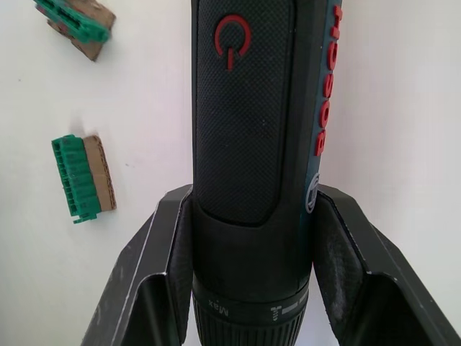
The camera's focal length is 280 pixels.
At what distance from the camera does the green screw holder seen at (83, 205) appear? 15.9 centimeters, roughly.
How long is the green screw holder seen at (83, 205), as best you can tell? Looks like 4.8 centimeters.
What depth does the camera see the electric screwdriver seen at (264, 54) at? The camera is 6.2 centimeters from the electric screwdriver seen at (264, 54).
